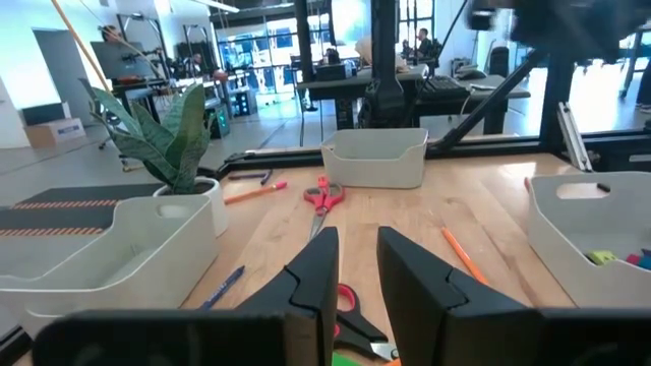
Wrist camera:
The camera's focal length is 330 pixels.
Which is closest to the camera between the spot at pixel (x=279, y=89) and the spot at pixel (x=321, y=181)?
spot at pixel (x=321, y=181)
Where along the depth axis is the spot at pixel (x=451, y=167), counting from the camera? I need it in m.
0.668
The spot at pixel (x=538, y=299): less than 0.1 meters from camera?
no
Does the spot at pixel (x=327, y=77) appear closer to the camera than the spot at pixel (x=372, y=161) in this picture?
no
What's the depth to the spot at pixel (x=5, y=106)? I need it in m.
4.373
